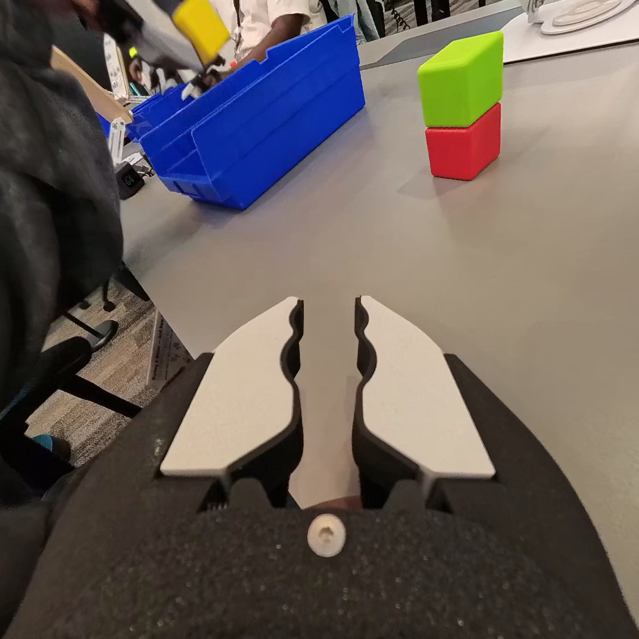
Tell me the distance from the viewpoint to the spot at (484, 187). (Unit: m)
about 0.241 meters

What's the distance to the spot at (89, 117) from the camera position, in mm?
about 353 millimeters

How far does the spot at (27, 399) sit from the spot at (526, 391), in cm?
about 48.1 centimeters

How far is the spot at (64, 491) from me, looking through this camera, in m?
about 0.334 meters

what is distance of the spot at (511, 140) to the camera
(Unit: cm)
about 26.5 centimeters

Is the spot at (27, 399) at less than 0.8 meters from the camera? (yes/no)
yes

